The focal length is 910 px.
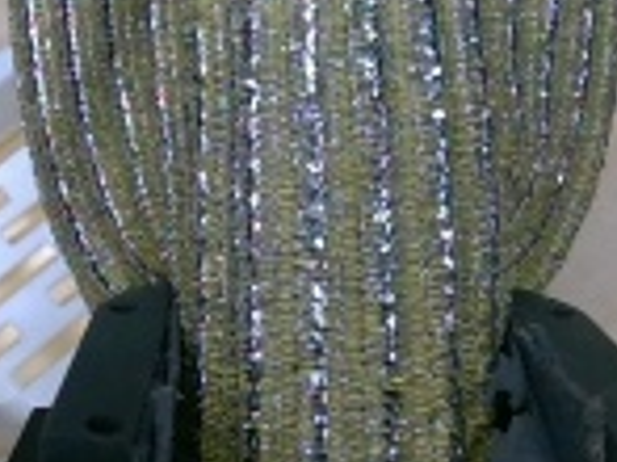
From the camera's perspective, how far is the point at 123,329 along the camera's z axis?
0.087 m

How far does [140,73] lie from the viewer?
95 millimetres

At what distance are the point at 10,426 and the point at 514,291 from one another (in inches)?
4.25

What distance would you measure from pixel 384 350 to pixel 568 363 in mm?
17

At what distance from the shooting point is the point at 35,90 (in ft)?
0.330

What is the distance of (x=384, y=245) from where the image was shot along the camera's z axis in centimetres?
8.6

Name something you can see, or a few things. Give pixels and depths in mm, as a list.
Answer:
- striped gold-and-silver cloth (312,170): 86 mm

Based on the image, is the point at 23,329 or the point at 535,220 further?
the point at 23,329

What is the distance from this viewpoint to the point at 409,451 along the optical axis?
0.084 meters

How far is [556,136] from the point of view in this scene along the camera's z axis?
0.102m

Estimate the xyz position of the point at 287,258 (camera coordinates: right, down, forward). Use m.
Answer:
(-0.002, 0.003, 0.086)

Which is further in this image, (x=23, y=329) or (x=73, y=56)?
(x=23, y=329)

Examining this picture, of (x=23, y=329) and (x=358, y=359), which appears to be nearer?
(x=358, y=359)

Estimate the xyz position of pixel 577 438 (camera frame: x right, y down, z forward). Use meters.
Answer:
(0.023, 0.018, 0.079)

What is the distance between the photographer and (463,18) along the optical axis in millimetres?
91

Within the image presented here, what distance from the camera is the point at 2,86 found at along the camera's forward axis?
19.0cm
